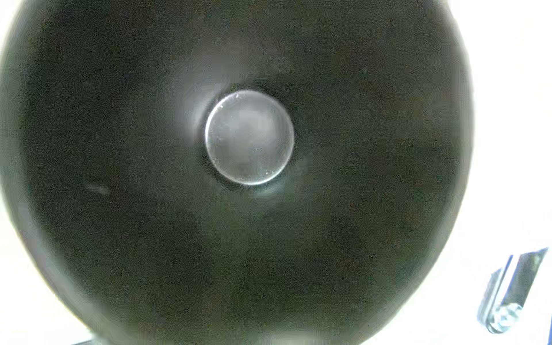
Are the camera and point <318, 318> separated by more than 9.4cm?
no
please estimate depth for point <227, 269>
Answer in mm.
98mm from the camera.
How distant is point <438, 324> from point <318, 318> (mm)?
Approximately 234mm.
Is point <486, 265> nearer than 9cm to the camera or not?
no
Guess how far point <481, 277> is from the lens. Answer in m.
It's 0.196m away.
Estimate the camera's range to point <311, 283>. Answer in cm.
Somewhere near 8.2cm.
